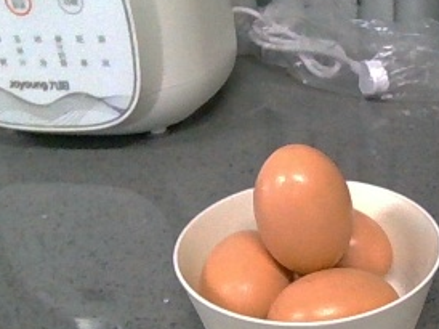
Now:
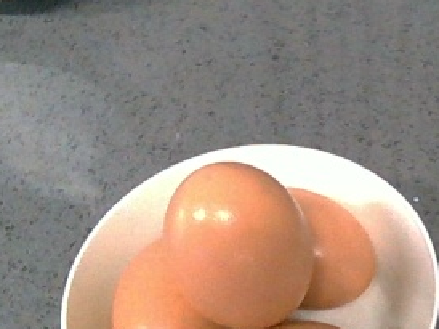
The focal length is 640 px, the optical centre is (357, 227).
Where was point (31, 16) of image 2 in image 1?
[111, 149]
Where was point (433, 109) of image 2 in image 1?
[424, 191]
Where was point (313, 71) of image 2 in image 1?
hidden
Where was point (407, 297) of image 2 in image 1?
[419, 264]
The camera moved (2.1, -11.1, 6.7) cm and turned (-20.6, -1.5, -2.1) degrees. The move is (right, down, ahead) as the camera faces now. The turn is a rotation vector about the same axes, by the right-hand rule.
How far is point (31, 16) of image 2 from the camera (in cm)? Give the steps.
Same point in image 1: (111, 149)
Lens distortion: small
Corrected for the turn = (111, 149) rotated by (20.6, 1.5, 2.1) degrees = (110, -115)
Parallax in y = -115 − 16 = -131 px
Pixels from centre = -115 − 227 = -342 px
Depth = (focal length × move down − pixels from centre × move ahead) ÷ parallax = (640 × (-11.1) − (-342) × 6.7) ÷ (-131) = (-7104 − (-2291.4)) ÷ (-131) = -4812.6 ÷ (-131) = 36.7 cm
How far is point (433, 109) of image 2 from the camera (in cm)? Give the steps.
Same point in image 1: (424, 191)
Lens distortion: small
Corrected for the turn = (424, 191) rotated by (20.6, 1.5, 2.1) degrees = (454, -53)
Parallax in y = -53 − 109 = -162 px
Pixels from centre = -53 − 227 = -280 px
Depth = (focal length × move down − pixels from centre × move ahead) ÷ parallax = (640 × (-11.1) − (-280) × 6.7) ÷ (-162) = (-7104 − (-1876)) ÷ (-162) = -5228 ÷ (-162) = 32.3 cm
